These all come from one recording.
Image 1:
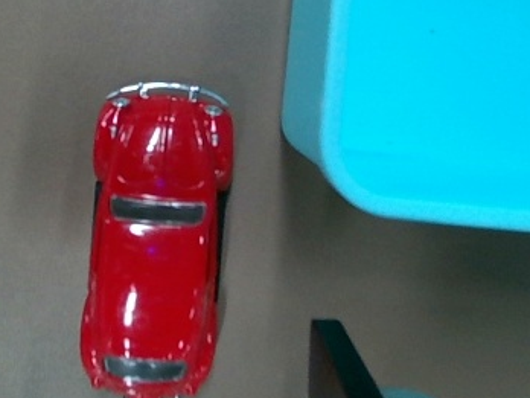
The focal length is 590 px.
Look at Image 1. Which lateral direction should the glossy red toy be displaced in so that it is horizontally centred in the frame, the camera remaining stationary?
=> Right
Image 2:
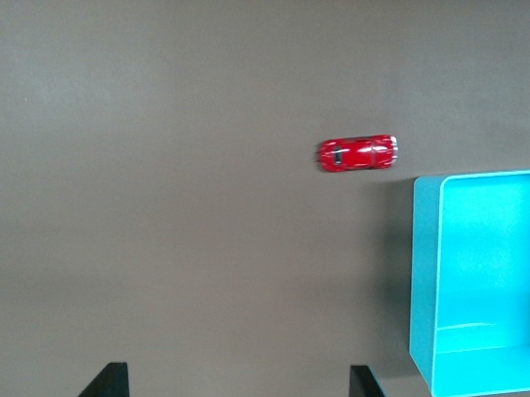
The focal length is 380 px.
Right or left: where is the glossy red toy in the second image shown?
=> Right
